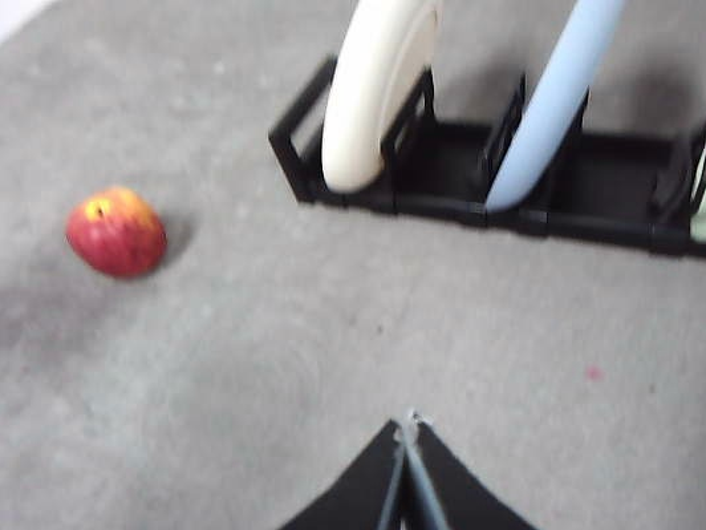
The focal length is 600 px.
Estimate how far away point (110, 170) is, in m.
0.639
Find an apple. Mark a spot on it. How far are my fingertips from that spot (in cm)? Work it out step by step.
Where the fingertips would meet: at (412, 432), depth ≈ 13.4 cm
Apple: at (114, 231), depth ≈ 49.5 cm
Forward = object depth − fingertip depth = 49.5 − 13.4 = 36.1 cm
Right of the fingertips ≈ -24.5 cm
Down from the fingertips ≈ -9.6 cm
Total distance = √(forward² + right² + down²) = √(36.1² + (-24.5)² + (-9.6)²) = 44.7 cm
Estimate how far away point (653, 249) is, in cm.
44.9
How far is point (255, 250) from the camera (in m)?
0.531
